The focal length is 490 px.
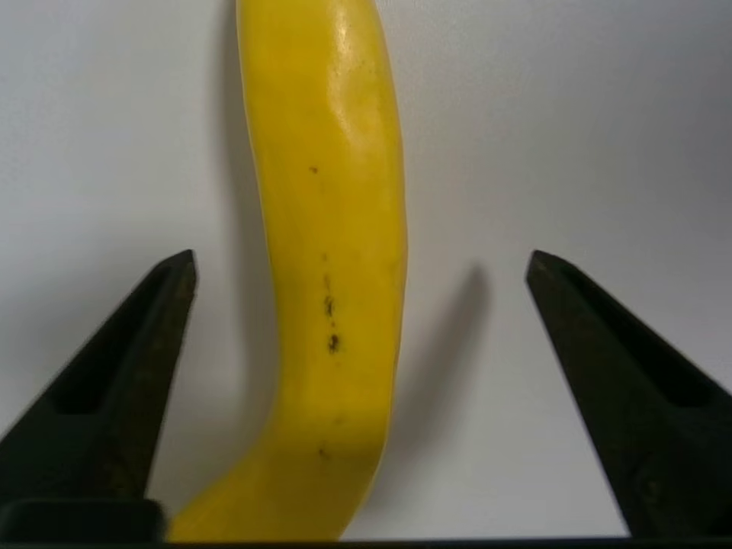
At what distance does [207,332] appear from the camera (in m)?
0.149

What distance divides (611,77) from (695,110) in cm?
2.7

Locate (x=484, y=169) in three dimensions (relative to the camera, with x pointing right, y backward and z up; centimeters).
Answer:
(3.3, -14.3, 3.0)

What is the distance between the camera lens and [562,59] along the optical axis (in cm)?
13.5

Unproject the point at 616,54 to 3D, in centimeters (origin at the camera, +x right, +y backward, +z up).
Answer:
(6.7, -13.7, 5.9)

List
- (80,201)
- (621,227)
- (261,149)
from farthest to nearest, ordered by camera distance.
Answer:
1. (621,227)
2. (80,201)
3. (261,149)

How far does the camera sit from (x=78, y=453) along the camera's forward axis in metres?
0.065

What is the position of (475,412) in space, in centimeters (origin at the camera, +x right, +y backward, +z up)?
(3.6, -17.0, -4.7)

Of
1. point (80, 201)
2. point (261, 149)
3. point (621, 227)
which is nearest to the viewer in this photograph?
point (261, 149)

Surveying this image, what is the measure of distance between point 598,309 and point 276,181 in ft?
0.232

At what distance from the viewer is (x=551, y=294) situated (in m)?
0.118

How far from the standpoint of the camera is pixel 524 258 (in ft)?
0.501

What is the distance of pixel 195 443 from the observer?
0.529 feet

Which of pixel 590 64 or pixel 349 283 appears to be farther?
pixel 590 64

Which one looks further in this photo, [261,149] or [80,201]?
[80,201]

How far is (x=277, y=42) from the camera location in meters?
0.096

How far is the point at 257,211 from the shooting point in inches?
5.45

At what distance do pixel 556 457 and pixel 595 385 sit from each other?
0.092 metres

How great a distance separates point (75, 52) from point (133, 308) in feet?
0.244

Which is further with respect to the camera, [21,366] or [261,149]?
[21,366]

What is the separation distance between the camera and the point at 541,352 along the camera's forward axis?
0.539ft

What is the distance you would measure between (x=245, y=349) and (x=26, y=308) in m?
0.067

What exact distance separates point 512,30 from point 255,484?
14.0 centimetres
